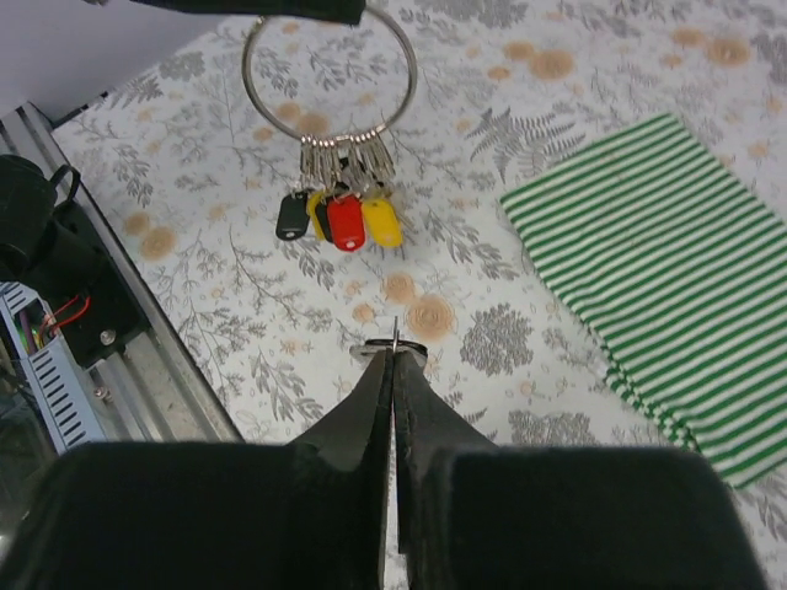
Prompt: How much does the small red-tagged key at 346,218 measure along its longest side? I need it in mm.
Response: ~38 mm

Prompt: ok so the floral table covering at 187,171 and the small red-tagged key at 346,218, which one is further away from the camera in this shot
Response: the floral table covering

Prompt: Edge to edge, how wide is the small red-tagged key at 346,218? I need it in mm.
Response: ~22 mm

